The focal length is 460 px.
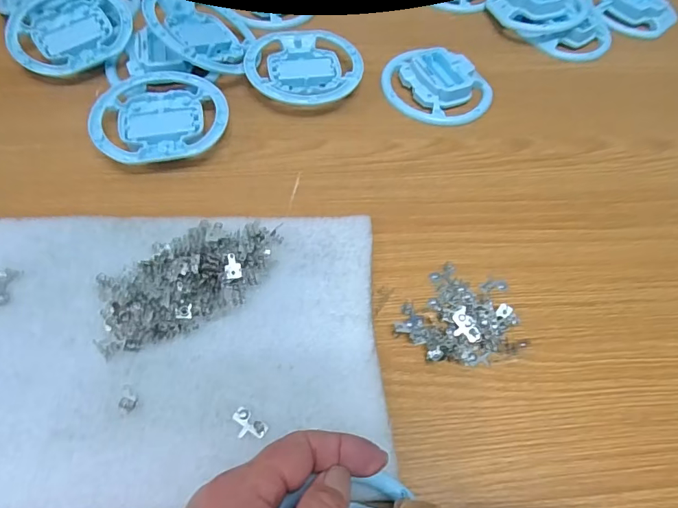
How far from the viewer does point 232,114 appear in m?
0.408

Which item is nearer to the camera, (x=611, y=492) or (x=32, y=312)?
(x=611, y=492)

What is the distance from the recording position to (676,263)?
1.176 feet

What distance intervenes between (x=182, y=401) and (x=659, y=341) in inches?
12.65

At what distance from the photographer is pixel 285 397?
0.889 feet

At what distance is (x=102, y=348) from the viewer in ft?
0.911

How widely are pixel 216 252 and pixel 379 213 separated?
127 millimetres

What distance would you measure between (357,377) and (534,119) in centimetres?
30.8

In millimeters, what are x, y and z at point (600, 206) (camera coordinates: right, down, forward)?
(216, -39, 382)

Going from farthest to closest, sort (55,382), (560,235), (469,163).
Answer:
(469,163) > (560,235) > (55,382)

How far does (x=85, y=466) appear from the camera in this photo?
9.72 inches

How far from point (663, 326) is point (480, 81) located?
0.867ft

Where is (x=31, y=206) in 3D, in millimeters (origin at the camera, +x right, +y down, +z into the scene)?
(-227, -35, 341)

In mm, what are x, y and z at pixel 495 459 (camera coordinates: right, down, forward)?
(92, 120, 270)

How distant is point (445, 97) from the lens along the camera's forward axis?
0.420 meters

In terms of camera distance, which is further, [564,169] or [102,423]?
[564,169]

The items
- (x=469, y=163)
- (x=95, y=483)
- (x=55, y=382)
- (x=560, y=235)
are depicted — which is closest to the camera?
(x=95, y=483)

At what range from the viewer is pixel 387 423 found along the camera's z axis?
0.267 metres

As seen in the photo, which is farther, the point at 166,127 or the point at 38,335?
the point at 166,127

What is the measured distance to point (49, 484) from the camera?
24.1 cm

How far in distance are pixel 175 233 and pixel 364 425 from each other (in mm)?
181

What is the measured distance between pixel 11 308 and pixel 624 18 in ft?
2.161

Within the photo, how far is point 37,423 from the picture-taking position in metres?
0.257
